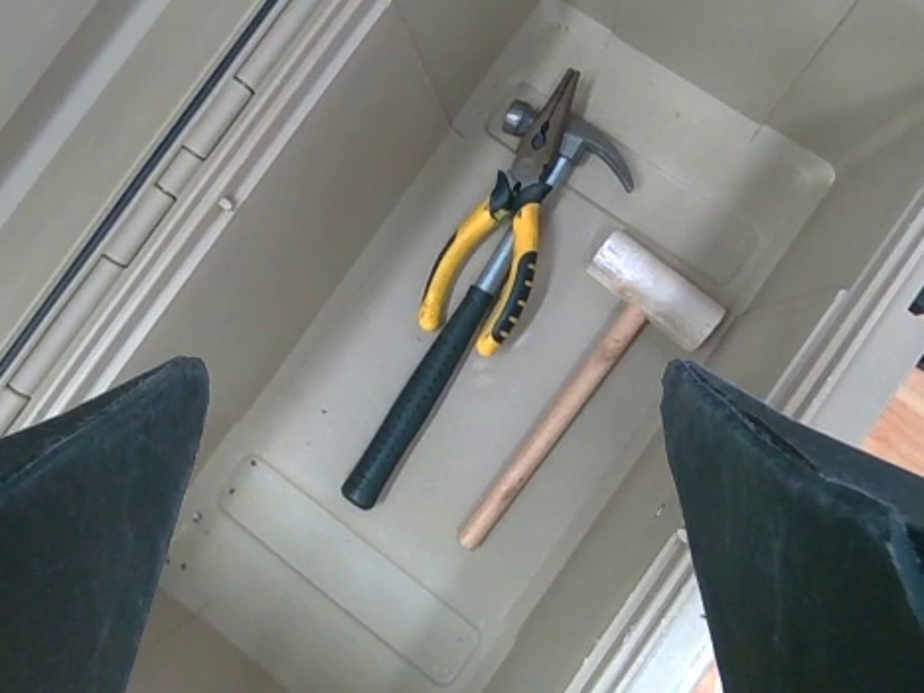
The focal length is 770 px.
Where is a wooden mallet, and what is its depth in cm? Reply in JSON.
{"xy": [656, 295], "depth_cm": 40.1}
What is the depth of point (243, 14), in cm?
27.6
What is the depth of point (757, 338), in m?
0.34
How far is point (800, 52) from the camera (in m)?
0.34
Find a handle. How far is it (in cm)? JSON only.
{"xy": [415, 403], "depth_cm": 41.6}
